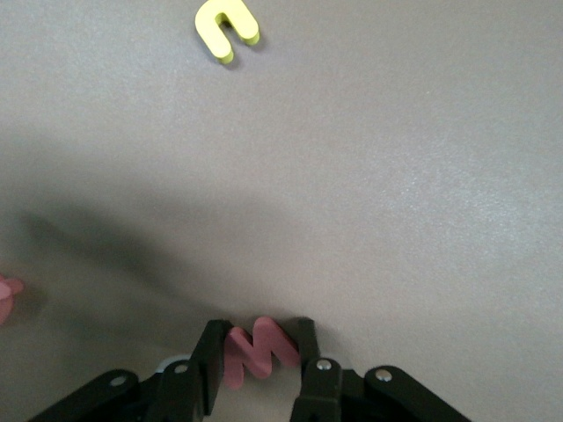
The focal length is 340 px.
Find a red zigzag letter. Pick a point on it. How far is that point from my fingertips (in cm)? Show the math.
Where the fingertips would meet: at (261, 336), depth: about 16.4 cm
Red zigzag letter: at (260, 348), depth: about 15.2 cm
Ahead = object depth - fingertip depth = 15.2 - 16.4 = -1.2 cm
Right of the fingertips: about 0.1 cm
Down from the fingertips: about 0.1 cm
Straight-line distance = sqrt(ahead^2 + right^2 + down^2) = sqrt((-1.2)^2 + 0.1^2 + 0.1^2) = 1.2 cm
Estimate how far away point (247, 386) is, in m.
0.16
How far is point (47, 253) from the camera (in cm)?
16.2
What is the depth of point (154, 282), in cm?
16.0
